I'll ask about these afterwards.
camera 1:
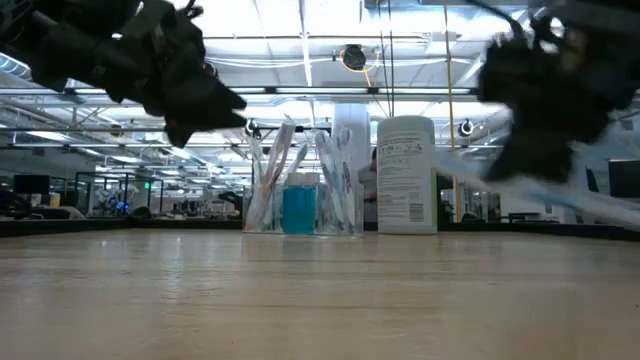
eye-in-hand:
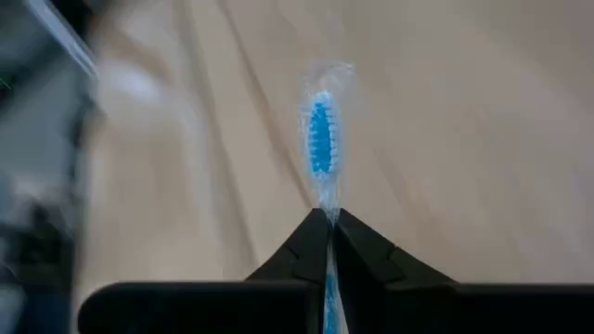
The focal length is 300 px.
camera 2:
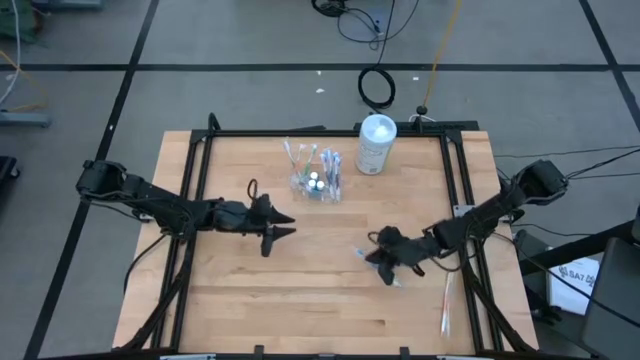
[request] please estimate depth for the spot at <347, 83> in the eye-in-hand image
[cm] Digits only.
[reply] 19.6
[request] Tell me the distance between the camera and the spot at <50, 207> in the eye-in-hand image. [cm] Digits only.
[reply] 31.1
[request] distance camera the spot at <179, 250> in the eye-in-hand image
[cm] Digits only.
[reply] 21.6
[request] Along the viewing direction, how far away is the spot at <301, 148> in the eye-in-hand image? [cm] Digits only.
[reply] 19.6
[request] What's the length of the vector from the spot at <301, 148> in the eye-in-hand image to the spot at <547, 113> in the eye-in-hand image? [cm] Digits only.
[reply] 12.8
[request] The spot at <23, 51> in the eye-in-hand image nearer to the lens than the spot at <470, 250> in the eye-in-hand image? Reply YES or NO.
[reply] NO
